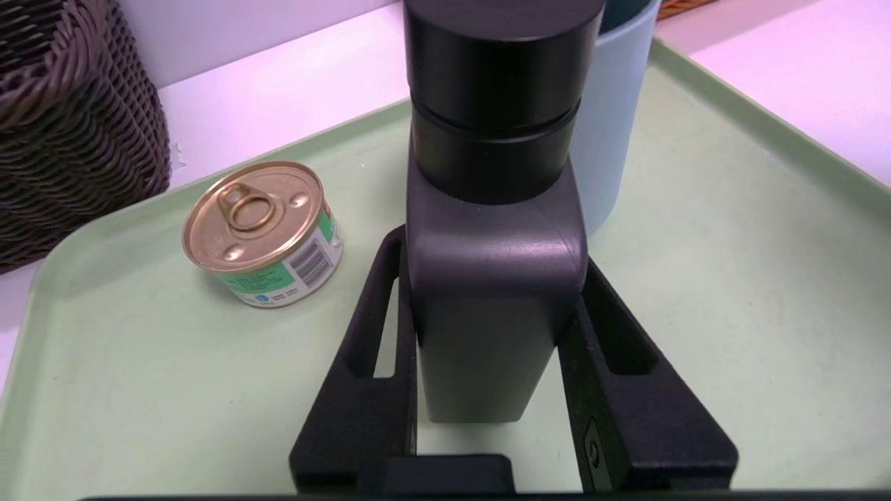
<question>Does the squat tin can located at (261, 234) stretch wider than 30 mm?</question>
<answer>yes</answer>
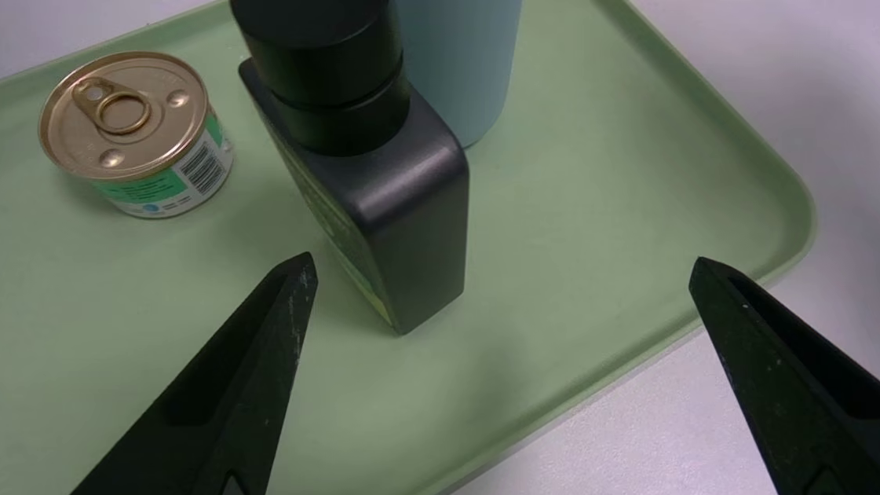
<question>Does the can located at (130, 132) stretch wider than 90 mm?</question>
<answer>no</answer>
